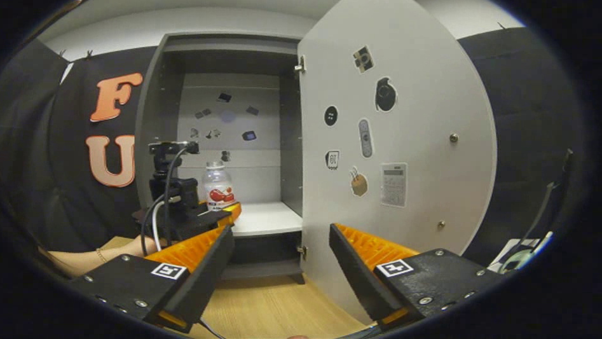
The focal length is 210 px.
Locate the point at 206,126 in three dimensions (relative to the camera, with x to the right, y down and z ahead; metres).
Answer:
(-0.386, -0.197, 0.747)

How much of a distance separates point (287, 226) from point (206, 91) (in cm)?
69.2

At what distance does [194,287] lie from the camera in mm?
67

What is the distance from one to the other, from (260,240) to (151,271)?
2.837ft

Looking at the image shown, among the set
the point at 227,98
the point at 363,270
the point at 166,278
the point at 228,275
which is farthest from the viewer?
the point at 227,98

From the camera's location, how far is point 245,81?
0.800 meters

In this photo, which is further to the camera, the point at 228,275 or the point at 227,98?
the point at 227,98

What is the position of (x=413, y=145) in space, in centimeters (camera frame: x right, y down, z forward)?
(14.8, -3.1, 23.5)

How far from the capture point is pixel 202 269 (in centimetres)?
8.1

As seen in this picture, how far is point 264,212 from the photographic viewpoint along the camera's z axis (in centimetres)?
68.1

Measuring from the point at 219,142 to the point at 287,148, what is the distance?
28.7cm

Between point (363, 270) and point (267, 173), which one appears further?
point (267, 173)

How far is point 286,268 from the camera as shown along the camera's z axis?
2.065 feet

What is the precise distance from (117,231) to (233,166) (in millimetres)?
884

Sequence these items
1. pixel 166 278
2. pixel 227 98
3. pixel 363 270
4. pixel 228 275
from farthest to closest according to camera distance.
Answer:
pixel 227 98 > pixel 228 275 > pixel 363 270 > pixel 166 278

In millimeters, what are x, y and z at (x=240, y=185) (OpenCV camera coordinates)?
(-246, 77, 805)

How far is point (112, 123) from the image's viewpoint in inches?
27.43

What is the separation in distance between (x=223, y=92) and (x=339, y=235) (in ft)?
2.775

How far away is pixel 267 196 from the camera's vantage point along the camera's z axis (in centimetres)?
84.3

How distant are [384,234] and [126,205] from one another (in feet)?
3.797

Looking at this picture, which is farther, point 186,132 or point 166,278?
point 186,132

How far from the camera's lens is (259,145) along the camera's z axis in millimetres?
822

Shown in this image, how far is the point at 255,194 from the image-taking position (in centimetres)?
82.6
